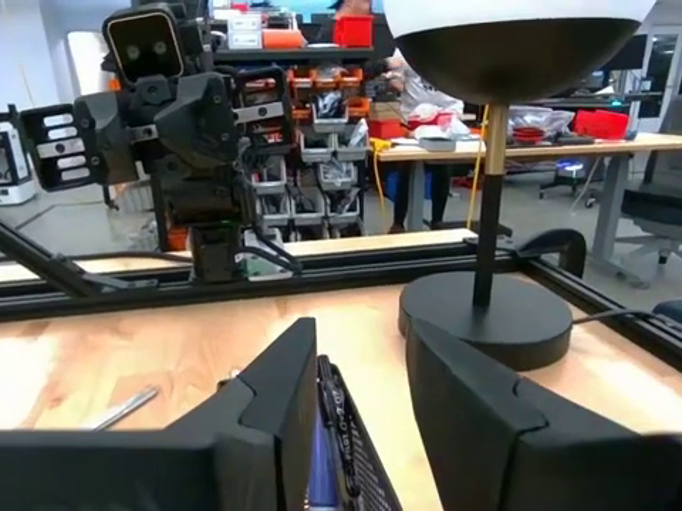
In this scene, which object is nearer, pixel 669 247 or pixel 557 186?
pixel 669 247

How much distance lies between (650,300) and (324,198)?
1.661 meters

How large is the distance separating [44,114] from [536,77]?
13.30 inches

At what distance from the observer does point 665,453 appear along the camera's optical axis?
0.125 feet

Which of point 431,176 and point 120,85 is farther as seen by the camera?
point 431,176

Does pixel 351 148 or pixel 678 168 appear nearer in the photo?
pixel 351 148

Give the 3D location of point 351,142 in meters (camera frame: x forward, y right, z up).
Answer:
(2.040, 0.043, 0.499)

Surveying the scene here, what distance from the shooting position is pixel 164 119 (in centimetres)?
25.8

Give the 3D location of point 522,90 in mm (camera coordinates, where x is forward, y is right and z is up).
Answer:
(340, 131, 120)

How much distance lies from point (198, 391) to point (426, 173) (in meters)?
2.385

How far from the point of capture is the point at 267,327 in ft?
1.457

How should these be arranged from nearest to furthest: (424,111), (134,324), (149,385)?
(149,385)
(134,324)
(424,111)

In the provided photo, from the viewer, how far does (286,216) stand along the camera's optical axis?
2.114 m

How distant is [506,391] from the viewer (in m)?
0.070

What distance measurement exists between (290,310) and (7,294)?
31.7 centimetres

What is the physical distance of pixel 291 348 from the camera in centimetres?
8.6

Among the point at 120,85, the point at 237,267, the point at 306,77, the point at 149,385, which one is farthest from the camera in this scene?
the point at 306,77

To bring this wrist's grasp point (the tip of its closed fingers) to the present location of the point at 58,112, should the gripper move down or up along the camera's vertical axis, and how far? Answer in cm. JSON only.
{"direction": "up", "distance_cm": 11.5}

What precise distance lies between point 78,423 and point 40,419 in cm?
3.1

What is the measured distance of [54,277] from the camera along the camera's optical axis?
0.453 m

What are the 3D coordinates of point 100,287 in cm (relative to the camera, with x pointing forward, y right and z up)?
(47.0, -25.5, -3.4)

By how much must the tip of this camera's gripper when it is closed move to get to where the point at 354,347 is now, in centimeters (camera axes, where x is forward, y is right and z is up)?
(29.8, 0.7, -6.2)

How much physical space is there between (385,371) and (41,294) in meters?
0.375

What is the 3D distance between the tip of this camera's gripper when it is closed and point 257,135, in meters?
0.251

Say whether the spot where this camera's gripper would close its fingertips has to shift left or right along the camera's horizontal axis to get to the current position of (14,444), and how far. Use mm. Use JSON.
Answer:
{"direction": "left", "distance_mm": 29}

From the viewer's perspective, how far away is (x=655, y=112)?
3.944 meters

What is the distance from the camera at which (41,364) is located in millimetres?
381
